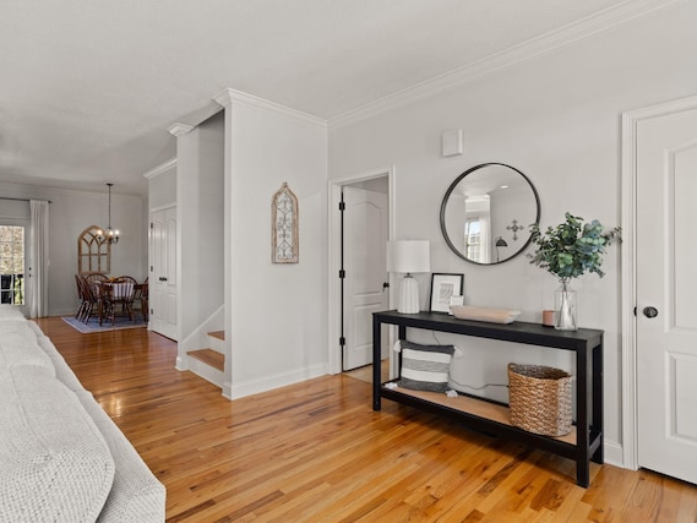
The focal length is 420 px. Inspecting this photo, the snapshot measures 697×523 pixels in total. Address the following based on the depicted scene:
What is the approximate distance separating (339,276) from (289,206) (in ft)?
2.87

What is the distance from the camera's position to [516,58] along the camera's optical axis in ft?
9.36

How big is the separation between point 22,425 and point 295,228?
3.33 meters

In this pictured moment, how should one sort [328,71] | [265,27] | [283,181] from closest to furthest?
[265,27]
[328,71]
[283,181]

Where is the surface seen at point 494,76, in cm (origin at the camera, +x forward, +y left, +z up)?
(300, -102, 130)

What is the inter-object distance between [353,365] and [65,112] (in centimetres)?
375

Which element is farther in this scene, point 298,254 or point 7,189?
point 7,189

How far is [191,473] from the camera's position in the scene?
2312 millimetres

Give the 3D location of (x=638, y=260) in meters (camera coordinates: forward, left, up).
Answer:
(2.39, -1.61, 0.01)

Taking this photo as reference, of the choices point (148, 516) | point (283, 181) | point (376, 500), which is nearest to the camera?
point (148, 516)

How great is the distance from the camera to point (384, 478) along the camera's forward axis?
7.51 ft

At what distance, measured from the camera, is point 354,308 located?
440cm

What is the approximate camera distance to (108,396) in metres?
3.57

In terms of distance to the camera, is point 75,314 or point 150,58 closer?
point 150,58

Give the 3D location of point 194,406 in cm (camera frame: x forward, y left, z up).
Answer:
(336, 124, -116)

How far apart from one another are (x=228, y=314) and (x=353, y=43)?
2299 millimetres

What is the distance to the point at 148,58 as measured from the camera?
2903 millimetres

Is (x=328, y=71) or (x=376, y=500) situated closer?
(x=376, y=500)

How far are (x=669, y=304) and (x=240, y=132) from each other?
127 inches

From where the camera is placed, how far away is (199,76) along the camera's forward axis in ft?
10.5

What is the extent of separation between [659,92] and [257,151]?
113 inches

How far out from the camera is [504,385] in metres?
2.97

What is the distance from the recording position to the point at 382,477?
2.30 metres
